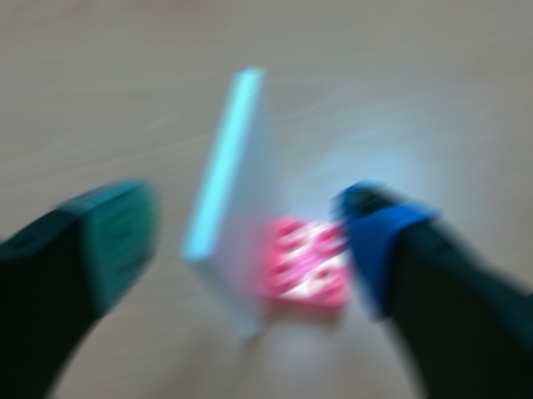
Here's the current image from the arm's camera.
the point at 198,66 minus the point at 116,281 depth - 5.0 in.
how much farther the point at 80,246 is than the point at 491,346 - 1.2 in.
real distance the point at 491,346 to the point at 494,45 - 8.9 in.
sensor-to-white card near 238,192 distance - 4.2 in.
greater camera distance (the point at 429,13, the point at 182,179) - The point at 429,13.
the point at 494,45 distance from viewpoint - 9.4 in.
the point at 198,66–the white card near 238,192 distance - 6.5 in.
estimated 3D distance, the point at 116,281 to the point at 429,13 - 9.6 in.
